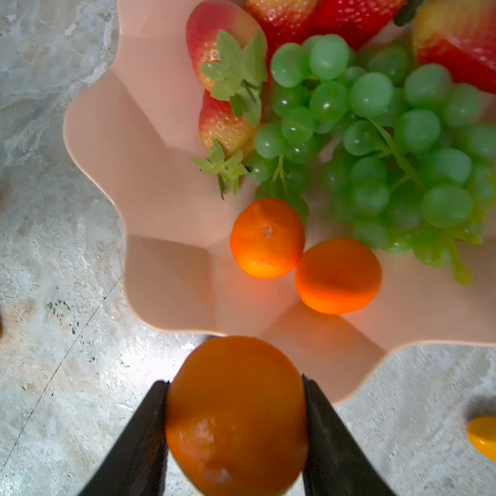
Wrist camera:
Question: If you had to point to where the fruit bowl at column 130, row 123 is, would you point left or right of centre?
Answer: Left

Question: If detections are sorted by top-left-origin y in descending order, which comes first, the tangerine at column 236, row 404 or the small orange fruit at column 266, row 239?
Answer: The tangerine

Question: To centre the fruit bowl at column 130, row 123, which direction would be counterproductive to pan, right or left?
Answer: Right

